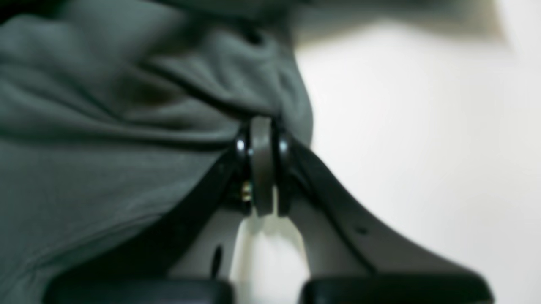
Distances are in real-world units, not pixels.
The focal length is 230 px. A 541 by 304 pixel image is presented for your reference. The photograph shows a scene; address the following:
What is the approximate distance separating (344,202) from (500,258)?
144 millimetres

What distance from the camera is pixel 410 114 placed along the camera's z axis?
0.412 feet

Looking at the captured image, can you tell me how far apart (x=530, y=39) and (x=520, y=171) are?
7.7 cm

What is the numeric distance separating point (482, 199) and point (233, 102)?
0.499 feet

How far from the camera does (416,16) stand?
0.414ft

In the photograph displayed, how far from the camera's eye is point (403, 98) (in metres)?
0.125

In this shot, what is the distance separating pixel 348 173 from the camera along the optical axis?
0.124m

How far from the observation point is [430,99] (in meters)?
0.126

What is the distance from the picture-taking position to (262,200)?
9.7 cm

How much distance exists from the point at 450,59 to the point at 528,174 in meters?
0.085

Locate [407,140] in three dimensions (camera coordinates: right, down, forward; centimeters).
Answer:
(7.4, -0.6, 12.6)

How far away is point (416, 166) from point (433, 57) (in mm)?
61

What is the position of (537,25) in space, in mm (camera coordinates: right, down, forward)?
(155, -74, 131)

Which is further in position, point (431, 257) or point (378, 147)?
point (378, 147)

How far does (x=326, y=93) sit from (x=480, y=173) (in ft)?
0.335

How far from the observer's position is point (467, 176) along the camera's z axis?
13.1 cm

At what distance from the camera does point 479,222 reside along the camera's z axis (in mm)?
134

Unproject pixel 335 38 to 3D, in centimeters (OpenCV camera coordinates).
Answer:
(3.4, -6.0, 12.1)

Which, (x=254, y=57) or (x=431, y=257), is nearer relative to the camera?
(x=431, y=257)

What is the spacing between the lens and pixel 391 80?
124mm
